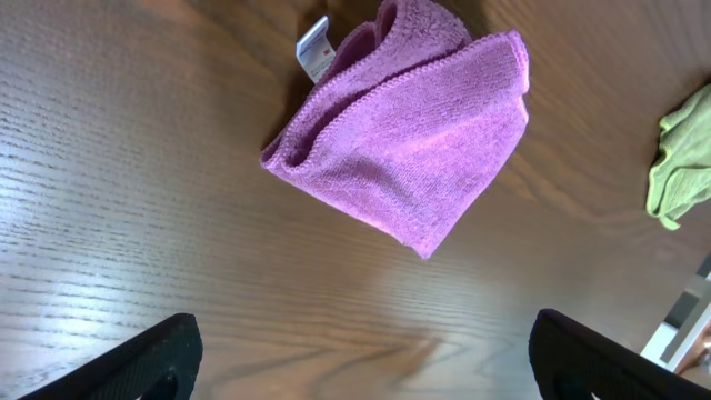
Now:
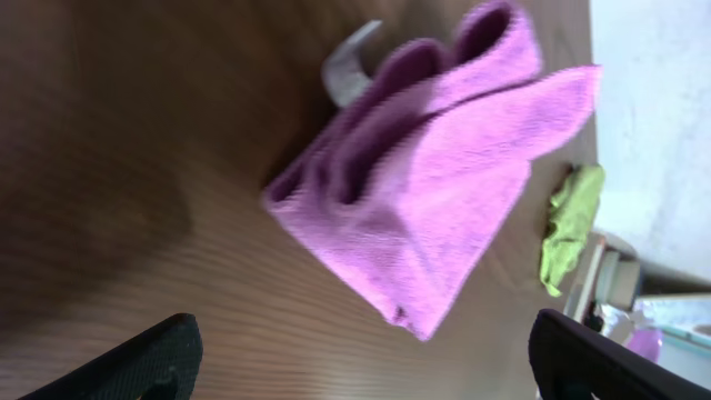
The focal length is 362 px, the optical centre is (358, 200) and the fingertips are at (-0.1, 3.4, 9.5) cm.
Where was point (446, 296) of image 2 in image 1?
[435, 225]
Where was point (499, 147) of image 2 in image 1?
[445, 106]
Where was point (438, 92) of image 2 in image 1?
[357, 78]
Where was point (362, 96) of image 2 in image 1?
[321, 78]
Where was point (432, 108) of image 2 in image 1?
[362, 87]
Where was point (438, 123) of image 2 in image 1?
[371, 97]
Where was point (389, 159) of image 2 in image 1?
[330, 131]
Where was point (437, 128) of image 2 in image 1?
[373, 100]
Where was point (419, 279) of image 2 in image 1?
[395, 212]
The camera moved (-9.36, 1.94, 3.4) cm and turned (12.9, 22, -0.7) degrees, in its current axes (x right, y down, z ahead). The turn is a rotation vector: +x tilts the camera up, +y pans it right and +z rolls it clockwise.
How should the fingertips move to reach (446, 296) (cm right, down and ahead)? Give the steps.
Same point in image 1: (435, 225)
Lens distortion: small
Without the rotation = (435, 225) rotated by (-12.9, -22, 0.7) degrees = (293, 310)
Disparity in x = 293 - 446 = -153 px
Pixels from centre = 293 - 358 = -65 px
Depth = (focal length · move right - pixels from centre · move ahead) / disparity = (362 · (-9.36) - (-65) · 3.4) / (-153) = (-3388.32 - (-221)) / (-153) = -3167.32 / (-153) = 20.7 cm
Right of the camera = (x - centre x) · depth / focal length = (446 - 358) · 20.7 / 362 = 5.0 cm
Down from the camera = (y - centre y) · depth / focal length = (296 - 200) · 20.7 / 362 = 5.5 cm
From the fingertips = (right, down, depth) - fingertips = (5.0, 5.5, 20.7) - (-0.1, 3.4, 9.5) = (5.1, 2.1, 11.2) cm
Between the fingers? no
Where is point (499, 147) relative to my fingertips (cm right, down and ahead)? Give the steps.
Same point in image 1: (445, 106)
Lens distortion: small
Without the rotation = (445, 106) rotated by (-12.9, -22, 0.7) degrees = (304, 191)
Disparity in x = 304 - 499 = -195 px
Pixels from centre = 304 - 358 = -54 px
Depth = (focal length · move right - pixels from centre · move ahead) / disparity = (362 · (-9.36) - (-54) · 3.4) / (-195) = (-3388.32 - (-183.6)) / (-195) = -3204.72 / (-195) = 16.4 cm
Right of the camera = (x - centre x) · depth / focal length = (499 - 358) · 16.4 / 362 = 6.4 cm
Down from the camera = (y - centre y) · depth / focal length = (147 - 200) · 16.4 / 362 = -2.4 cm
From the fingertips = (right, down, depth) - fingertips = (6.4, -2.4, 16.4) - (-0.1, 3.4, 9.5) = (6.5, -5.8, 6.9) cm
Between the fingers? no
